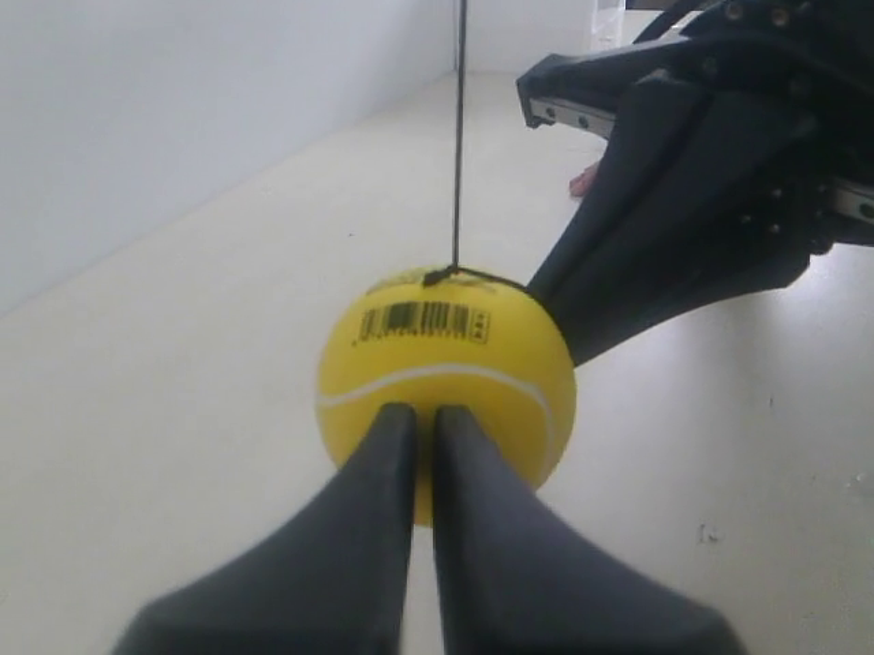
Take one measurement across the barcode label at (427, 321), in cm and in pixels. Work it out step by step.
Actual span ≈ 2.5 cm
Edges: (362, 320), (488, 323)
Span in pixels = sqrt((488 - 362)^2 + (323 - 320)^2) = 126 px
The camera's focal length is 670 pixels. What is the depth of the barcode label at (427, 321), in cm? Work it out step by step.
Depth = focal length * actual span / span in pixels = 670 * 2.5 / 126 = 13.3 cm
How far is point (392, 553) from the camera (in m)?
0.074
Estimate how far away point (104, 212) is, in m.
0.538
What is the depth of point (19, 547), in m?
0.301
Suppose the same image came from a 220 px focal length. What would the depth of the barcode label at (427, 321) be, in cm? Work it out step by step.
Depth = focal length * actual span / span in pixels = 220 * 2.5 / 126 = 4.4 cm
